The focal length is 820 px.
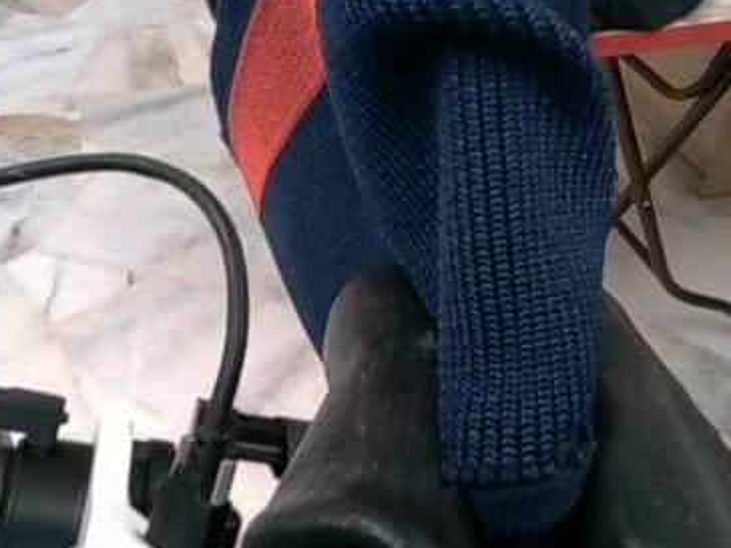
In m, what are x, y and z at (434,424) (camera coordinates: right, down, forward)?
(0.005, 0.011, 0.062)

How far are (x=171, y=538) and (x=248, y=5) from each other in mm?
141

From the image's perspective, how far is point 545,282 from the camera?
0.061 m

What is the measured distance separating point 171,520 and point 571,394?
0.177 m

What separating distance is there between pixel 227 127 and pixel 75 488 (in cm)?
14.3

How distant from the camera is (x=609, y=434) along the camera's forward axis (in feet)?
0.202

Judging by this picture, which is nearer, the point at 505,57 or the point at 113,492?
the point at 505,57

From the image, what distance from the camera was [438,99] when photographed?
6.6 centimetres

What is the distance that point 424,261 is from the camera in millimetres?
72

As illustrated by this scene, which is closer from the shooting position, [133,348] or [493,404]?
[493,404]

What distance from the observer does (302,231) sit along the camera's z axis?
0.127 m

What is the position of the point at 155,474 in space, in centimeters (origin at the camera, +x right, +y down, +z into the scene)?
(-6.5, 6.2, 25.5)

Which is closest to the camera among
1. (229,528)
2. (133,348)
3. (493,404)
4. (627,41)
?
(493,404)

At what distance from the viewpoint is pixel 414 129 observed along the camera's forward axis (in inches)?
2.71

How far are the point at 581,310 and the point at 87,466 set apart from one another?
22.8 cm

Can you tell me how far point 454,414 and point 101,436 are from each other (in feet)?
0.754

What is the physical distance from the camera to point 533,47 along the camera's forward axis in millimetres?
63

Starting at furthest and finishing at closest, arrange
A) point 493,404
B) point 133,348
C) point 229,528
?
1. point 133,348
2. point 229,528
3. point 493,404

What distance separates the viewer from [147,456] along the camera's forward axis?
262mm

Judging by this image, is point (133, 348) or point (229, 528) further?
point (133, 348)

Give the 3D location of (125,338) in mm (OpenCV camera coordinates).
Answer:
(-357, 95, 1226)

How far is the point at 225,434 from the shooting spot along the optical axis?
22.9cm
